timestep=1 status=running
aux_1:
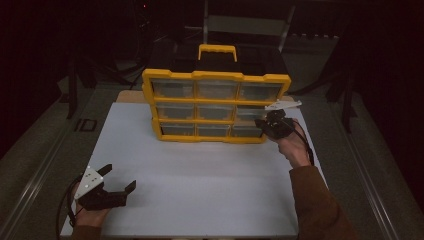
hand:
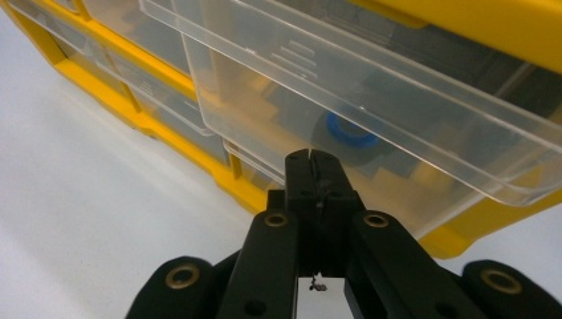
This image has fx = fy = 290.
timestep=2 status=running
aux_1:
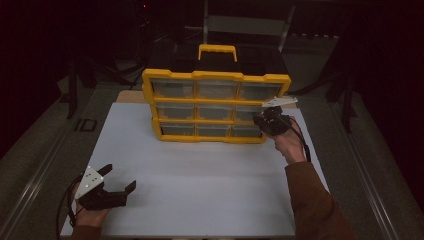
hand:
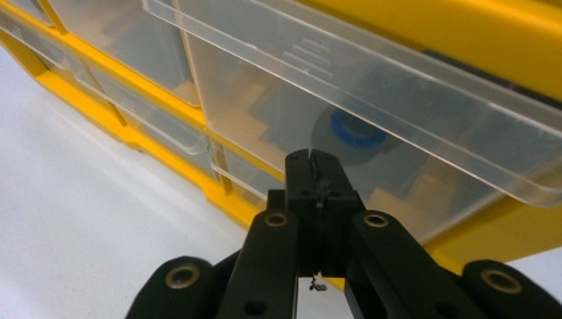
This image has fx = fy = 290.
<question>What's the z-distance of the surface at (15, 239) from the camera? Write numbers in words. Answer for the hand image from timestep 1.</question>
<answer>Nine inches.</answer>
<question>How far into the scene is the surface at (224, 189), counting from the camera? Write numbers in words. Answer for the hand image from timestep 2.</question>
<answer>Nine inches.</answer>
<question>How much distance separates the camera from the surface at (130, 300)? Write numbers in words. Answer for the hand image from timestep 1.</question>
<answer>Nine inches.</answer>
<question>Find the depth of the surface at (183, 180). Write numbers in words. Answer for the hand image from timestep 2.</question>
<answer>Eleven inches.</answer>
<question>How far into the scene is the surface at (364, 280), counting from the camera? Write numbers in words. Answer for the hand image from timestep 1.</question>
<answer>Three inches.</answer>
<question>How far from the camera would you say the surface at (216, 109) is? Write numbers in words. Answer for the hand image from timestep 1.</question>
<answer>Six inches.</answer>
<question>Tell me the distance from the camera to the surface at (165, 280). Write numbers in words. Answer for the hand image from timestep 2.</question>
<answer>Two inches.</answer>
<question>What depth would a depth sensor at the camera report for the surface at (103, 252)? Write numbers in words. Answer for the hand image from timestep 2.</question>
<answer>Nine inches.</answer>
